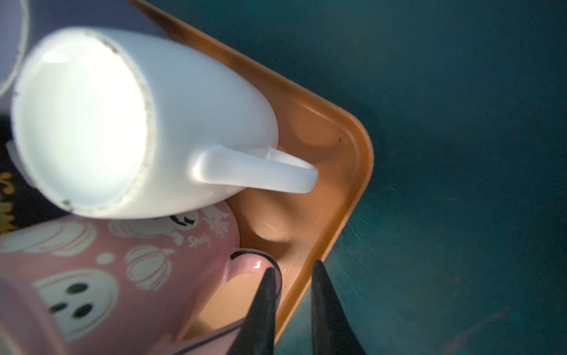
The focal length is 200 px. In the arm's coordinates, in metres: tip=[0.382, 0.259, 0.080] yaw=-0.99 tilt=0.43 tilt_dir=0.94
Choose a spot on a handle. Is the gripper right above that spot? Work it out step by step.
Handle: at (280, 172)
Going straight down, the gripper lands at: (298, 229)
Error right in the picture ≈ -0.003 m
Error up in the picture ≈ 0.047 m
Picture right, in the arm's axes = (cos(yaw), sin(yaw)) = (cos(-0.99), sin(-0.99)) = (0.549, -0.836)
Picture up, in the arm's axes = (-sin(yaw), cos(yaw)) = (0.836, 0.549)
Move = error right × picture right + error up × picture up = -0.003 × (0.549, -0.836) + 0.047 × (0.836, 0.549) = (0.038, 0.028) m
Goal = tip + move = (0.382, 0.259) + (0.038, 0.028) = (0.420, 0.287) m
Length of the move = √(0.038² + 0.028²) = 0.047 m
Lined up (within 0.02 m)? 0.047 ≥ 0.02, so no
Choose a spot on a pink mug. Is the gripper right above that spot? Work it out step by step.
Pink mug: at (107, 286)
Going straight down, the gripper lands at: (298, 229)
Error right in the picture ≈ -0.057 m
Error up in the picture ≈ 0.012 m (measured in the arm's xy plane; from this camera angle, the point appears below the landing spot)
Picture right, in the arm's axes = (cos(yaw), sin(yaw)) = (cos(-0.99), sin(-0.99)) = (0.549, -0.836)
Picture up, in the arm's axes = (-sin(yaw), cos(yaw)) = (0.836, 0.549)
Move = error right × picture right + error up × picture up = -0.057 × (0.549, -0.836) + 0.012 × (0.836, 0.549) = (-0.021, 0.054) m
Goal = tip + move = (0.382, 0.259) + (-0.021, 0.054) = (0.361, 0.313) m
Length of the move = √((-0.021)² + 0.054²) = 0.058 m
Lined up (within 0.02 m)? 0.058 ≥ 0.02, so no
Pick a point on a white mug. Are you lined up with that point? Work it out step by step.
White mug: at (146, 132)
Going straight down, the gripper lands at: (298, 229)
Error right in the picture ≈ -0.034 m
Error up in the picture ≈ 0.061 m
Picture right, in the arm's axes = (cos(yaw), sin(yaw)) = (cos(-0.99), sin(-0.99)) = (0.549, -0.836)
Picture up, in the arm's axes = (-sin(yaw), cos(yaw)) = (0.836, 0.549)
Move = error right × picture right + error up × picture up = -0.034 × (0.549, -0.836) + 0.061 × (0.836, 0.549) = (0.032, 0.062) m
Goal = tip + move = (0.382, 0.259) + (0.032, 0.062) = (0.414, 0.321) m
Length of the move = √(0.032² + 0.062²) = 0.070 m
Lined up (within 0.02 m)? 0.070 ≥ 0.02, so no
